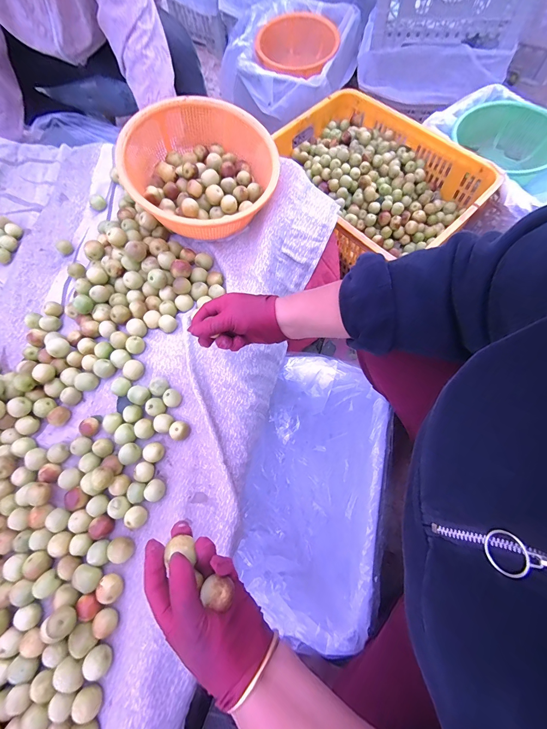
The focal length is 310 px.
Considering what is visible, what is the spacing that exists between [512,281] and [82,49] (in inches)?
42.59

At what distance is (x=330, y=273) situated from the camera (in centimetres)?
60.9

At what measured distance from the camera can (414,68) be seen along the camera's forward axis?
1028 mm

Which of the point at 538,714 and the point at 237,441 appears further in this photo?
the point at 237,441

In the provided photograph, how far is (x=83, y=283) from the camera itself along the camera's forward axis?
0.531 m

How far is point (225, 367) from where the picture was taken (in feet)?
1.551

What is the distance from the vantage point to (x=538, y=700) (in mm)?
154

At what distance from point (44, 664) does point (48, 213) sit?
2.546 feet

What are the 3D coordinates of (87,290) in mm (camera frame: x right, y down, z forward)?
(-323, -129, 535)

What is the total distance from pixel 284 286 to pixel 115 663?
56.9cm

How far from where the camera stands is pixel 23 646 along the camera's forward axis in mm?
377

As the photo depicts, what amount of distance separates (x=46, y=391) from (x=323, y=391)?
0.470 metres

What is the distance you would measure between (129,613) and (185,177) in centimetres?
68.7

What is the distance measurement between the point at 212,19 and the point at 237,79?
0.600 m

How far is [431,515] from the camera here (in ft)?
0.756

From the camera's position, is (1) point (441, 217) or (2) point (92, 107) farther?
(2) point (92, 107)

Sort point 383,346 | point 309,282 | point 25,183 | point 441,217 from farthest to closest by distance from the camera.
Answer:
point 441,217 → point 25,183 → point 309,282 → point 383,346

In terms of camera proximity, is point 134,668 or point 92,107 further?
point 92,107

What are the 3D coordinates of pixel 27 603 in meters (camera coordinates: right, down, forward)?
(-0.314, 0.306, 0.392)

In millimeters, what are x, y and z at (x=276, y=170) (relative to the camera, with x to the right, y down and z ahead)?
(5, -344, 544)

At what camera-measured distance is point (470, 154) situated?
2.541 ft

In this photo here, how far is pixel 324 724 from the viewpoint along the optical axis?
0.776 ft

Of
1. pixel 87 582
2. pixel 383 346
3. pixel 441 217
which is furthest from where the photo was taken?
pixel 441 217
